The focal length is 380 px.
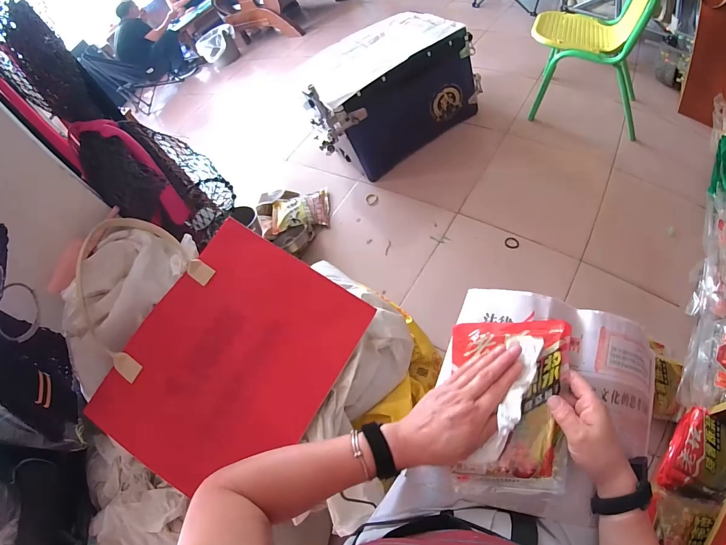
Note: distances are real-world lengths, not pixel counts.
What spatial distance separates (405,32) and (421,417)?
1138 mm

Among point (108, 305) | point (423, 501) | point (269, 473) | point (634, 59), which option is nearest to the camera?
point (269, 473)

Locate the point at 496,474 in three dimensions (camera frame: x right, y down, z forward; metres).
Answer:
(0.153, 0.235, 0.372)

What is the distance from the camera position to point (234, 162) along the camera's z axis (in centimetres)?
164.4

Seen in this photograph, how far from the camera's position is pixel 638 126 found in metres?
1.03

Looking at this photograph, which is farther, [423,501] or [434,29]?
[434,29]

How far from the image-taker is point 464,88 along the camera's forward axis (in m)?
1.16

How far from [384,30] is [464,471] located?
127.3cm

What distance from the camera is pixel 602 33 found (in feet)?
2.87

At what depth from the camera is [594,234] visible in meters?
0.93

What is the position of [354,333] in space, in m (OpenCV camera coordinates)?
(-0.017, 0.115, 0.703)

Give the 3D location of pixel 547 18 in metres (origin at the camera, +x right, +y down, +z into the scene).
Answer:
(0.610, -0.879, 0.952)

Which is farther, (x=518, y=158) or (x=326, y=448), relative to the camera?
(x=518, y=158)

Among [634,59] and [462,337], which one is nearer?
[462,337]

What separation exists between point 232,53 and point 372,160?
6.027ft

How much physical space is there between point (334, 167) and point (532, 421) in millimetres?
1205

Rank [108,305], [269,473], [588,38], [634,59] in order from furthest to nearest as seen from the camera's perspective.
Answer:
[634,59] > [588,38] > [108,305] > [269,473]

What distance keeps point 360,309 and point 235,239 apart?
28.4 cm

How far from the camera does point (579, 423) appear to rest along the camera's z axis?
331 millimetres

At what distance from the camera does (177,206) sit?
801mm

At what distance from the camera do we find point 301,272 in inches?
28.29

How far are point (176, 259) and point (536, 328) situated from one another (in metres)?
0.64

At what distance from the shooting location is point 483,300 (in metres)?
0.48
